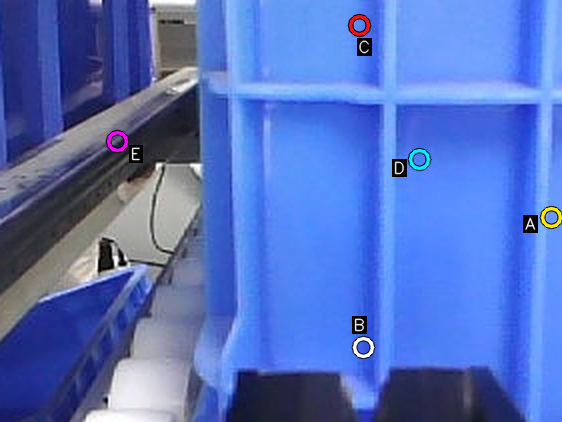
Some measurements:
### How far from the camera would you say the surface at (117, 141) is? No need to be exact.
602mm

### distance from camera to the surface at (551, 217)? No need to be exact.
211mm

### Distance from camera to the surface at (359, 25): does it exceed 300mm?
No

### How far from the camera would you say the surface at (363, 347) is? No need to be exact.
231mm

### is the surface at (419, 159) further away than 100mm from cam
Yes

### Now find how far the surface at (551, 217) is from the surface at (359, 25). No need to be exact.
59mm

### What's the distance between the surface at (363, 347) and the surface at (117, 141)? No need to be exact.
395mm

